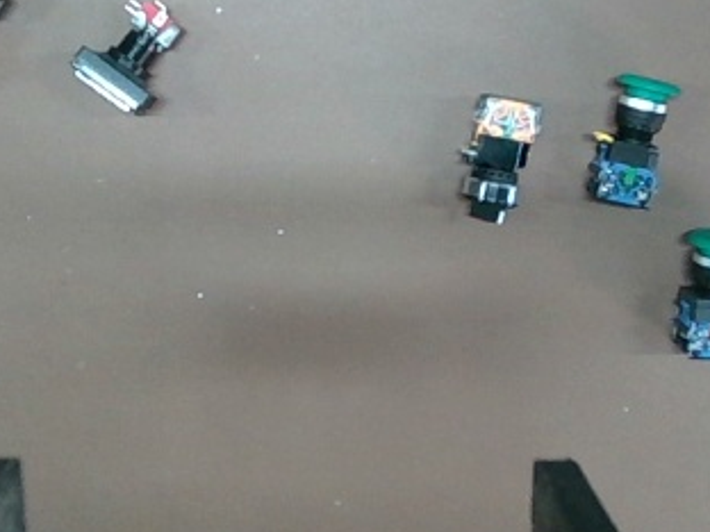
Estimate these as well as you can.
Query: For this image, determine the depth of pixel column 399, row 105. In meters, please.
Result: 0.545 meters
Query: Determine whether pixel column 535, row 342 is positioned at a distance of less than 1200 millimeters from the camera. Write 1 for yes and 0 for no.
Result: 1
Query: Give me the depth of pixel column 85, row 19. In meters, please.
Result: 0.527 meters
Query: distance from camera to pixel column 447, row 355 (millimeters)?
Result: 587 millimeters
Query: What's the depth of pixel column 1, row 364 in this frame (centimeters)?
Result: 58.3 centimeters
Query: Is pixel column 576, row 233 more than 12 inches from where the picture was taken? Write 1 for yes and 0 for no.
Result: 1
